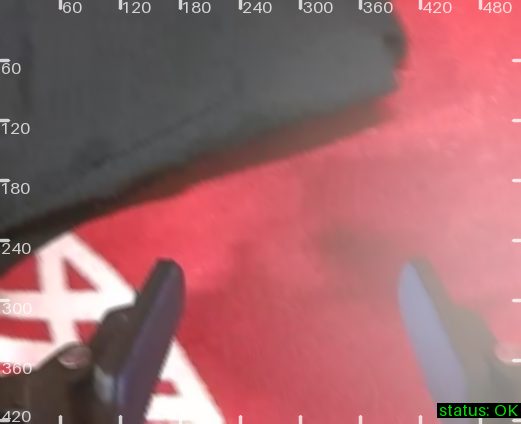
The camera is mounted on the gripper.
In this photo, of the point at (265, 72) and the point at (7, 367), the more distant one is the point at (7, 367).
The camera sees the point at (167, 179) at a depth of 20.1 cm.
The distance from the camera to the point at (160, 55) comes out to 13.6 cm.
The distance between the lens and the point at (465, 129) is 17.1 cm.
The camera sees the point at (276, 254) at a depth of 18.9 cm.
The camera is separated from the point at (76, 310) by 21.3 cm.
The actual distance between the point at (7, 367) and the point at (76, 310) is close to 8.6 cm.
